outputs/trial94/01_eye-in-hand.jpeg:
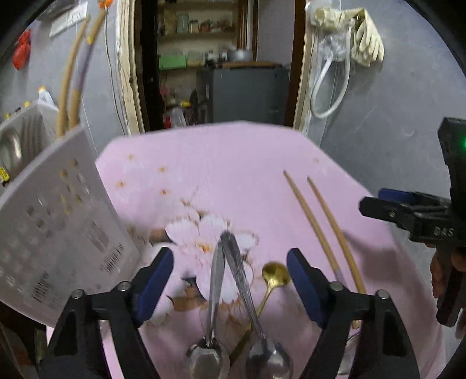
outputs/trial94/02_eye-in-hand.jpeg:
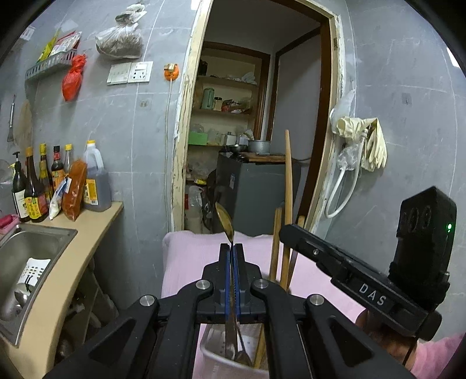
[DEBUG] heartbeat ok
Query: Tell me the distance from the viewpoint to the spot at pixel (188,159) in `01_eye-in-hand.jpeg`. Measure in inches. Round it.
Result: 11 in
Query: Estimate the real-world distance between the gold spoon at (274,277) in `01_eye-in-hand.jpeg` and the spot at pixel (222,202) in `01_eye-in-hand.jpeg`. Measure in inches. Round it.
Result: 4 in
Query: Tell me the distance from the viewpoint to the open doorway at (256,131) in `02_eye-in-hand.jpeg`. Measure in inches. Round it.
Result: 71 in
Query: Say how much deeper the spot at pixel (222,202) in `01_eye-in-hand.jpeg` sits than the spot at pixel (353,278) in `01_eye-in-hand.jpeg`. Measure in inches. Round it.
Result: 3 in
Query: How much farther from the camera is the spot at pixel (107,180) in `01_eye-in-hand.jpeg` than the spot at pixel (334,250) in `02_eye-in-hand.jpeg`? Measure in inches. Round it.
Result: 5 in
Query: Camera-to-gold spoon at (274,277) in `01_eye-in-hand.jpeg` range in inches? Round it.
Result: 6 in
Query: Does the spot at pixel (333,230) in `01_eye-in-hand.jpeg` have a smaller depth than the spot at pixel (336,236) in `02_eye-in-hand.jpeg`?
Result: yes
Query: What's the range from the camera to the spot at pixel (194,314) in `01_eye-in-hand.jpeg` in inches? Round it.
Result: 5 in
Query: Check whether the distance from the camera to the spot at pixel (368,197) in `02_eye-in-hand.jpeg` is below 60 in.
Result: yes
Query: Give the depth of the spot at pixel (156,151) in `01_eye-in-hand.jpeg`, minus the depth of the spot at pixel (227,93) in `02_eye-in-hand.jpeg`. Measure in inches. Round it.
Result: -56 in
